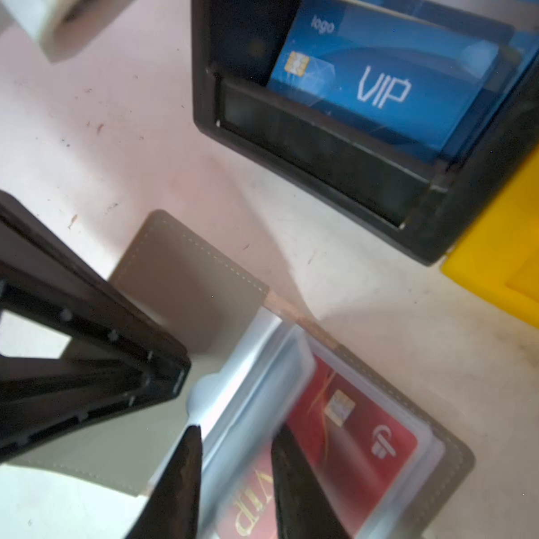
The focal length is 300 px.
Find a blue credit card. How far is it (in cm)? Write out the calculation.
Position in the image: (393, 73)
Edge pixels: (290, 29), (471, 105)
Size in pixels = √((471 - 290)² + (105 - 29)²) = 196 px
Actual size ≈ 8.8 cm
Depth = focal length · actual size / size in pixels = 300 · 8.8 / 196 = 13.5 cm
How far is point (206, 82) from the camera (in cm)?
13.1
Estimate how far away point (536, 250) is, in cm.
8.3
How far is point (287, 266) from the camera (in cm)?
15.2
